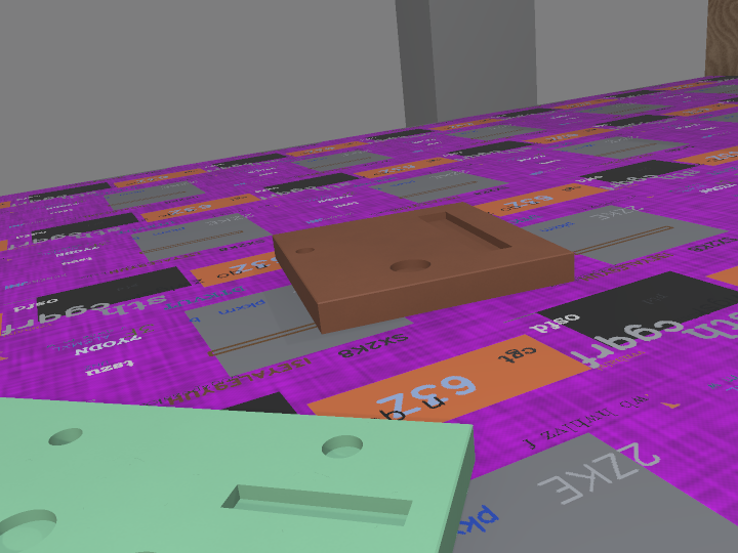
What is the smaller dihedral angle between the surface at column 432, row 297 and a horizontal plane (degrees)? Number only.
90
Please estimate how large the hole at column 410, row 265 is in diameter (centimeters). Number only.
2
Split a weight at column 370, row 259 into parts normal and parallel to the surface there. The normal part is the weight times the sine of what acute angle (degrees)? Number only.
90
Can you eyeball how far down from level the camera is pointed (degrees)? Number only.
19
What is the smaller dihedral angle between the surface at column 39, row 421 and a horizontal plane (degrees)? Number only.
0
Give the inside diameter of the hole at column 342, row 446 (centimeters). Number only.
1
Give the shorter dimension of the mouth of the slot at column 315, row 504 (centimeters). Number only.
1
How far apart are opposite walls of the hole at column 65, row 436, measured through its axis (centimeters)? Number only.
1
